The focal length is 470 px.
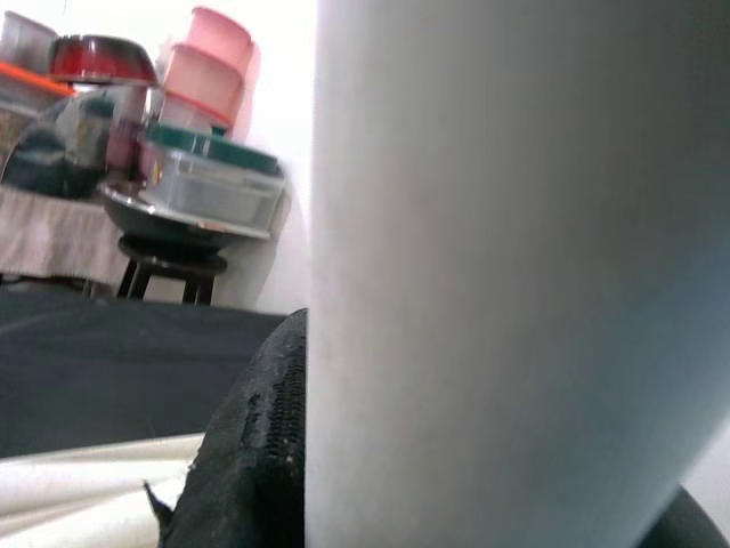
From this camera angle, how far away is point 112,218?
866 millimetres

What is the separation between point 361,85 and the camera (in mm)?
75

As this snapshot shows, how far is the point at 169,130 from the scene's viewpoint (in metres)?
0.85

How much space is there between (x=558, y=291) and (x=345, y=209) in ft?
0.09

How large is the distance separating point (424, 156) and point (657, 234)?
0.04m

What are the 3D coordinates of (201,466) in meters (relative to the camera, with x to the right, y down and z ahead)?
(-0.025, 0.029, 0.070)

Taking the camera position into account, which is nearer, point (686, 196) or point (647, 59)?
point (647, 59)

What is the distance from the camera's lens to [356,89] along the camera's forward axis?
0.247 feet

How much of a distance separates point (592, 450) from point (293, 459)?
0.126 ft

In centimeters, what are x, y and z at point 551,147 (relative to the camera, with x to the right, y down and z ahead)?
(1.7, -1.2, 4.4)

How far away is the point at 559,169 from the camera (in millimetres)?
44

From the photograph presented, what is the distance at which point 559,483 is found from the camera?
54mm

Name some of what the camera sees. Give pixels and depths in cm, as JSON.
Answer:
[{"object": "white leg", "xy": [502, 274], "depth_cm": 4.7}]

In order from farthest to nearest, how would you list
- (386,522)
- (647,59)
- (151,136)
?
(151,136) > (386,522) > (647,59)

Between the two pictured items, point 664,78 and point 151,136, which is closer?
point 664,78

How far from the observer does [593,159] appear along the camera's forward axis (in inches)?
1.72

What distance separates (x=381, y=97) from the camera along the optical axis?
0.202ft
